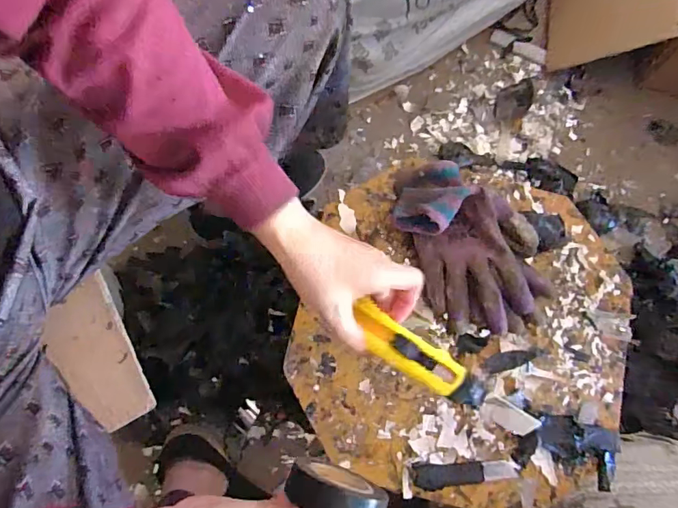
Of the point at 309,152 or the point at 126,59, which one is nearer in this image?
the point at 126,59

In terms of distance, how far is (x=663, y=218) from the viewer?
877mm

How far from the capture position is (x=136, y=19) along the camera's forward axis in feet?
0.88

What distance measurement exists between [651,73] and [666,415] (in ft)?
1.95

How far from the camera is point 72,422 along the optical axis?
1.387 feet

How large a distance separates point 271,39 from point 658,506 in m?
0.67

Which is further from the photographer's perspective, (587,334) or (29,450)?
(587,334)

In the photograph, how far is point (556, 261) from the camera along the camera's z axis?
1.842 feet

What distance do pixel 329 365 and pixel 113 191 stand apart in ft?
0.91

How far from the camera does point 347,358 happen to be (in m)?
0.52

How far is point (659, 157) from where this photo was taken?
89.9 centimetres

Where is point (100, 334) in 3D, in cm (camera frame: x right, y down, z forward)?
(-25.4, 8.6, 49.9)

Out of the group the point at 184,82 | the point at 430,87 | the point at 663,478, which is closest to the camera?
the point at 184,82

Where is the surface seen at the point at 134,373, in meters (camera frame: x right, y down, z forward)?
(-0.216, 0.127, 0.497)

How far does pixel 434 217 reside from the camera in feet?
1.60

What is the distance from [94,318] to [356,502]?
36.0 cm

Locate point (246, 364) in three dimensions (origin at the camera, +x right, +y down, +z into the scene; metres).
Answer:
(-0.141, 0.169, 0.723)

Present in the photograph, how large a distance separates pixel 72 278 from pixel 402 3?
0.57 meters

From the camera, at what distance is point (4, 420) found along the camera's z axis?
37.2cm

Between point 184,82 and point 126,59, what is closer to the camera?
point 126,59

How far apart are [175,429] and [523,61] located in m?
0.90

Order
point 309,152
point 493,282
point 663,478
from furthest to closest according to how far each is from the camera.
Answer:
point 309,152
point 663,478
point 493,282

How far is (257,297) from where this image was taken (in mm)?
741
